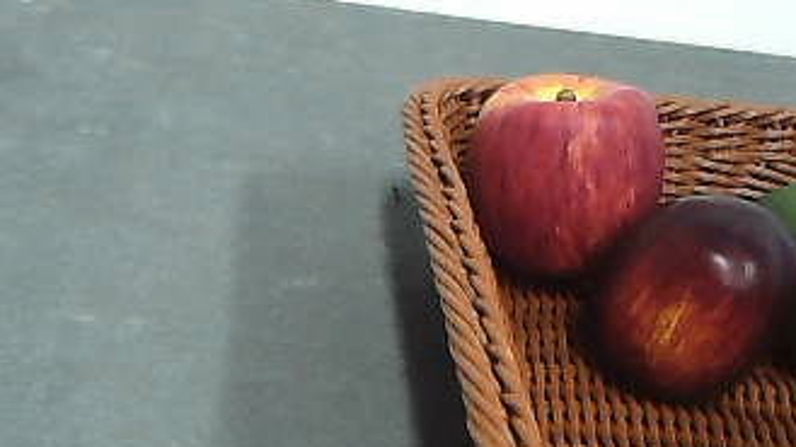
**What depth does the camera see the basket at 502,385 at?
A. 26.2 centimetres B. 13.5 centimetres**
A.

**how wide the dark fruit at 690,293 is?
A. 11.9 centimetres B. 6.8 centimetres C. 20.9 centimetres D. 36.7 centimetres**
B.

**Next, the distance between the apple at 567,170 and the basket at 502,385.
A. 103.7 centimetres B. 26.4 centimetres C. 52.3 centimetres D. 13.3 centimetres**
D.

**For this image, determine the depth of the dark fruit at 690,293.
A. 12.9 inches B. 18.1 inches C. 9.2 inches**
A.

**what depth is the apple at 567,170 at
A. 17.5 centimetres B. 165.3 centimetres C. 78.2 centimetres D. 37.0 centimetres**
D.

